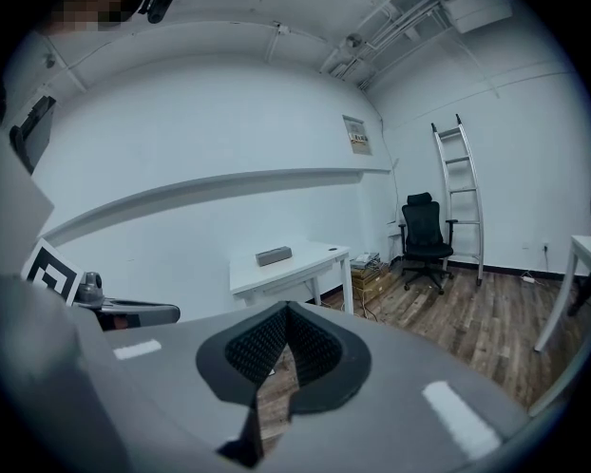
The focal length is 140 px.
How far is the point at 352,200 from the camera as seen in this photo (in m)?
1.85

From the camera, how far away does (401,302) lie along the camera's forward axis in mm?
1290

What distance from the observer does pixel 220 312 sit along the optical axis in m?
1.20

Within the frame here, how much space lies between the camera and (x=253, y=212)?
130.3 centimetres

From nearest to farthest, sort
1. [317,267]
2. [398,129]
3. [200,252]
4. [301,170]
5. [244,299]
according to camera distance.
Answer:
[244,299] → [317,267] → [200,252] → [301,170] → [398,129]

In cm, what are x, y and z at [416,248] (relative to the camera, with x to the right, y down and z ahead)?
(146.7, 15.3, 144.9)

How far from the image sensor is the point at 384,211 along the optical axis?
6.641 ft

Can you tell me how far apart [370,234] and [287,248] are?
57.48 inches

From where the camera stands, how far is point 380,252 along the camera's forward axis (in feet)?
6.62

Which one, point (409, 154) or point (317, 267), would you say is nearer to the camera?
point (317, 267)

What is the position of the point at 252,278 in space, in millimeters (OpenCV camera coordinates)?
(-244, 241, 777)

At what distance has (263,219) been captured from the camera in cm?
134.9

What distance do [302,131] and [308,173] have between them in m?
0.46

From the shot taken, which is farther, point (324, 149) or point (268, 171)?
point (324, 149)

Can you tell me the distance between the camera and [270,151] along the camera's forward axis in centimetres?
117.8

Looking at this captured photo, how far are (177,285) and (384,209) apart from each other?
2773 mm

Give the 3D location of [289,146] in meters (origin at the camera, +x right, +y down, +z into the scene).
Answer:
(-0.056, -0.873, 1.251)

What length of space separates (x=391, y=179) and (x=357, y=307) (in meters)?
2.04

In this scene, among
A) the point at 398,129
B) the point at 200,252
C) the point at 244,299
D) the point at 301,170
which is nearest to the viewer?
the point at 244,299

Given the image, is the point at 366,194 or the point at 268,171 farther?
the point at 366,194

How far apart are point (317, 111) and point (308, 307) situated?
2.02 metres

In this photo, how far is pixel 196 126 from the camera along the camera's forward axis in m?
0.89

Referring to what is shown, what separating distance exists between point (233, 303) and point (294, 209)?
112.5 centimetres
